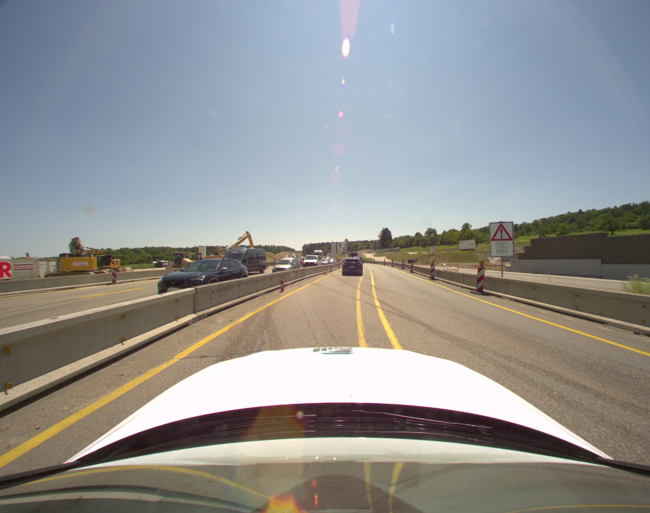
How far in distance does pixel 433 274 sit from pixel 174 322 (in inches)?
681

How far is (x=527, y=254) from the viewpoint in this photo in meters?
36.0

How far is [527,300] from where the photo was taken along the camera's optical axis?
8.26m

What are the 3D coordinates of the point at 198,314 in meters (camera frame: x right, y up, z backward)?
(-3.20, -1.44, -5.94)

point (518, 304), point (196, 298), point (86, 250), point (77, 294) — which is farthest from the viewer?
point (86, 250)

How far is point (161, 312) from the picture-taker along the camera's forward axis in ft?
15.6

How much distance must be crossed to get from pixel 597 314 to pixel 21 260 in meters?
46.8

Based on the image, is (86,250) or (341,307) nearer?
(341,307)

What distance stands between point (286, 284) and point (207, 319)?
7.41 metres

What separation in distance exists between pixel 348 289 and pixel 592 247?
1357 inches

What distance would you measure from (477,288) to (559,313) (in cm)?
361

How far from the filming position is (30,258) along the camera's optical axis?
96.1 ft

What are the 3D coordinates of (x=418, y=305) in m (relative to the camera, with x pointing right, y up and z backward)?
(2.76, -1.56, -7.51)

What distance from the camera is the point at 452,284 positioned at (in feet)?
47.2

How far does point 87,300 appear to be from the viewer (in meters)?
9.98

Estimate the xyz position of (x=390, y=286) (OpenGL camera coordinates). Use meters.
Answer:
(3.18, -1.63, -12.75)

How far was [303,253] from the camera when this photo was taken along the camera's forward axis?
7808 cm

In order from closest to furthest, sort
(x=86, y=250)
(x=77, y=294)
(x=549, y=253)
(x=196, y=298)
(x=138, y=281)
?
(x=196, y=298) < (x=77, y=294) < (x=138, y=281) < (x=549, y=253) < (x=86, y=250)

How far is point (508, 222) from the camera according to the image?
548 inches

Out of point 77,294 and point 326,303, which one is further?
point 77,294

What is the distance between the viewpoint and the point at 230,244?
150ft

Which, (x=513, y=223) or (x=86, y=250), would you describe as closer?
(x=513, y=223)

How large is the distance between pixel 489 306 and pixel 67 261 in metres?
40.6
